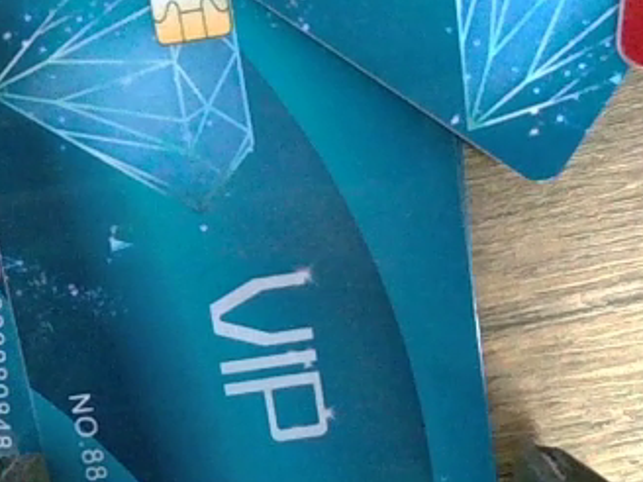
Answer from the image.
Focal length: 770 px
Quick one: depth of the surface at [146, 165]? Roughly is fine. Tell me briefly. In this image, the depth of the surface at [146, 165] is roughly 9 centimetres.
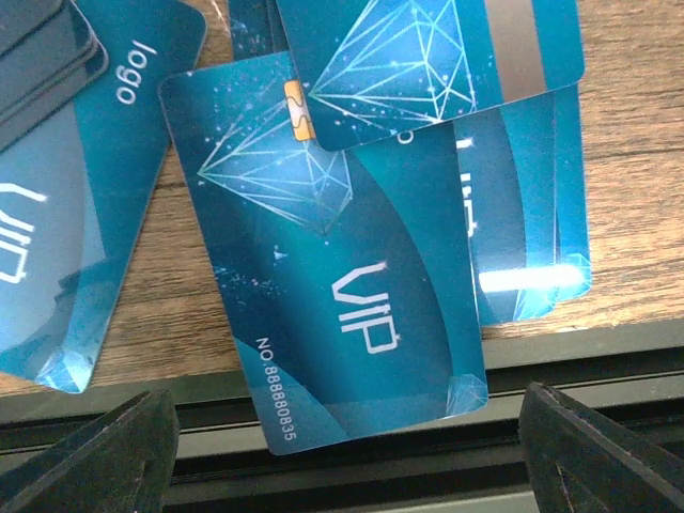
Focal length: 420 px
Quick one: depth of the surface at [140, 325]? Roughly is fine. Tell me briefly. In this image, the depth of the surface at [140, 325] is roughly 9 centimetres.
